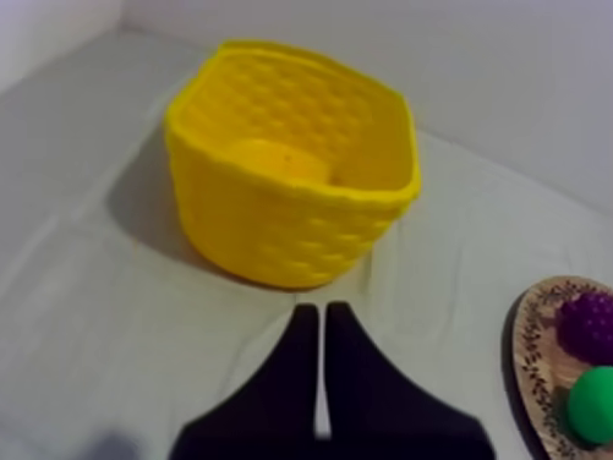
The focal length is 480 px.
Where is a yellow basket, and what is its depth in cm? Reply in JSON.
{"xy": [288, 129], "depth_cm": 52.8}
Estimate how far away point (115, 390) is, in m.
0.278
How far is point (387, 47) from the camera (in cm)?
65.4
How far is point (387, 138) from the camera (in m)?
0.457
